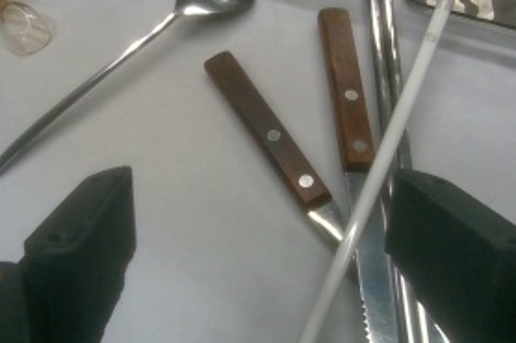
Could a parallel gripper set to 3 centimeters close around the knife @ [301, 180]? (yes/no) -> Yes.
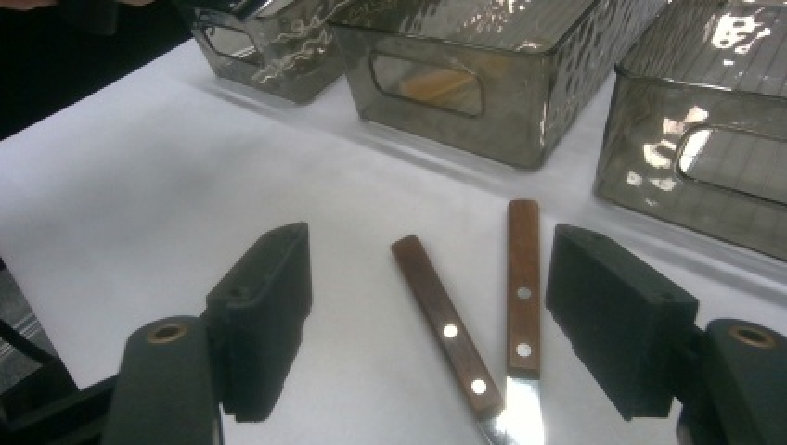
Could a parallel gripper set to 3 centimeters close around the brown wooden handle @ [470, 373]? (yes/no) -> Yes.
